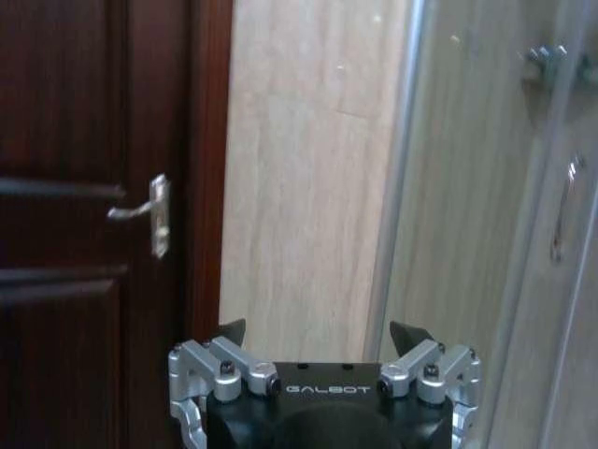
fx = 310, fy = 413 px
Operator: what is distance between the spot at pixel x=509, y=54 and the spot at pixel x=541, y=53
A) 0.103 meters
B) 0.035 meters
C) 0.021 meters
D) 0.060 meters
Robot: D
Operator: Let me check the distance from the spot at pixel x=67, y=361 to the spot at pixel x=266, y=84.
A) 0.630 meters
B) 1.094 meters
C) 0.363 meters
D) 0.209 meters
Robot: A
Operator: does the camera sit more than 0.3 meters from the spot at pixel x=65, y=294
A) No
B) Yes
Robot: B
Operator: Need depth of the spot at pixel x=541, y=53 from the camera.
A) 0.600 meters
B) 2.396 meters
C) 0.952 meters
D) 1.510 meters
Robot: A
